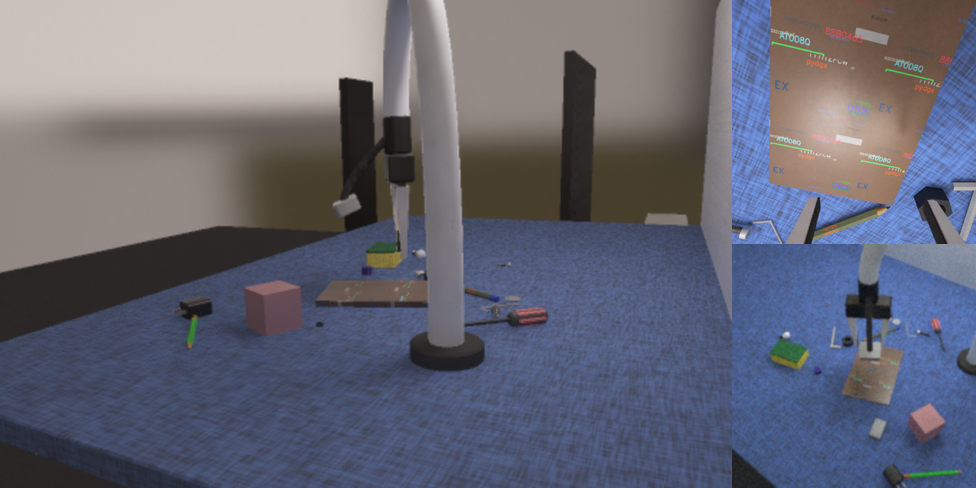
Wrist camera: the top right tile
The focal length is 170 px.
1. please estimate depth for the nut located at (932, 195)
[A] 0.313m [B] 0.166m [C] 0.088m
B
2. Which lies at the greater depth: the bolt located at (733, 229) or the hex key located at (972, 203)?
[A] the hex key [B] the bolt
B
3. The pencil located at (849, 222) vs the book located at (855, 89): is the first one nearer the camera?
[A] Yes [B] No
B
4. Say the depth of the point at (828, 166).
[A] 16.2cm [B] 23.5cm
A
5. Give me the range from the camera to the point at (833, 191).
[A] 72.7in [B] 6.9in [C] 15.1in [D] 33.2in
B
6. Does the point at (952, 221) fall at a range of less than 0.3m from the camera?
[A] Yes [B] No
A
